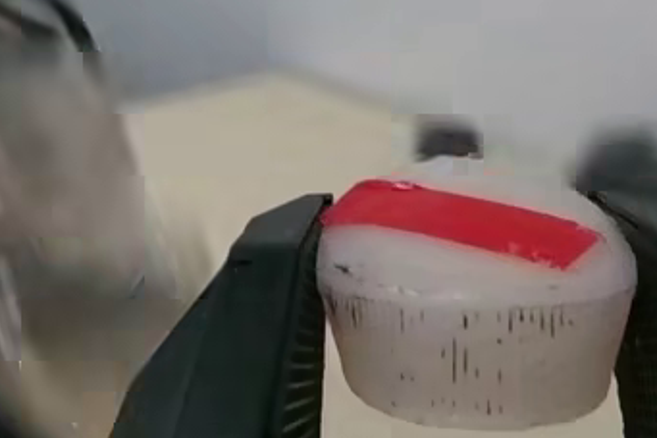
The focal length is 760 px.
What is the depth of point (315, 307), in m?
0.077
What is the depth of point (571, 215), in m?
0.083
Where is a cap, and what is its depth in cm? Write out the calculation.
Location: (476, 300)
Endpoints: (318, 256), (620, 335)
Apparent size = sqrt((620 - 318)^2 + (335 - 256)^2) = 312 px
Actual size: about 3.2 cm
Depth = focal length * actual size / apparent size = 760 * 3.2 / 312 = 7.8 cm
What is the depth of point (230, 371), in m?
0.064
